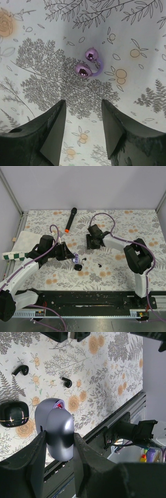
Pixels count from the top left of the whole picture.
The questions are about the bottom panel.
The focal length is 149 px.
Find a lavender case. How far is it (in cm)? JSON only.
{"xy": [59, 423], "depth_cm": 13.3}
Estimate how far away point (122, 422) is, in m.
0.56
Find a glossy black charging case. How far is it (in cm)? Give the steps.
Position in the image: (13, 413)
Edges: (13, 401), (14, 426)
Apparent size = sqrt((14 - 13)^2 + (426 - 401)^2) = 25 px
Actual size ≈ 4.3 cm
Distance = focal length * actual size / apparent size = 149 * 4.3 / 25 = 25.6 cm
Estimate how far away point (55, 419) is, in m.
0.13
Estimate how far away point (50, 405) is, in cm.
14.8
